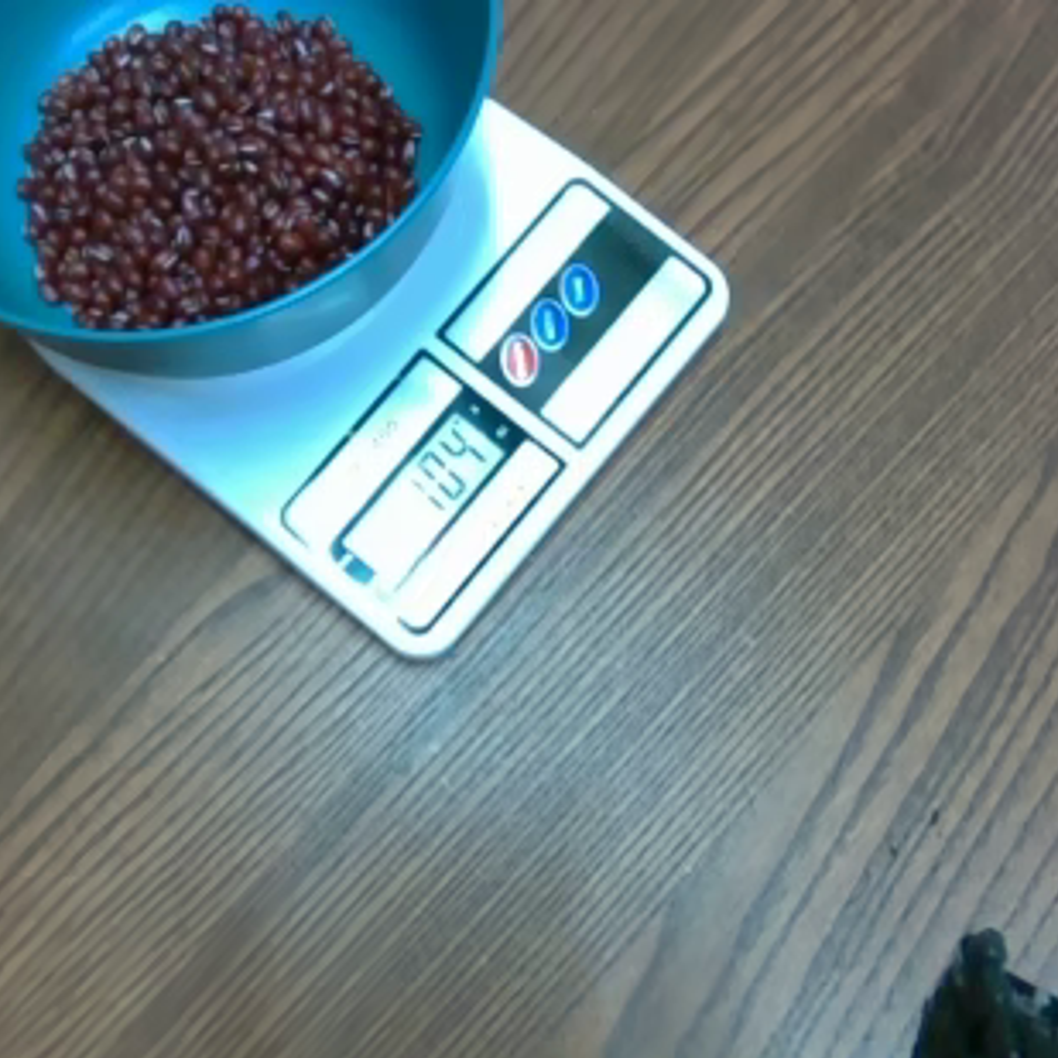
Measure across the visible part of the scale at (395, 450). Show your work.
Physical size: about 15.0 cm
Edges: (233, 513), (543, 138)
Size in pixels = sqrt((543 - 233)^2 + (513 - 138)^2) = 487 px
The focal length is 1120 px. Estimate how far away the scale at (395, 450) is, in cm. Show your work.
Distance from the camera = focal length * physical size / size in pixels = 1120 * 15.0 / 487 = 34.5 cm
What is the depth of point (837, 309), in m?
0.348
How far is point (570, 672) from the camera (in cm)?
33.1
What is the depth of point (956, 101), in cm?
35.9
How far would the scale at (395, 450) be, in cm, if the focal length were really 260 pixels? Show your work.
Distance from the camera = focal length * physical size / size in pixels = 260 * 15.0 / 487 = 8.0 cm
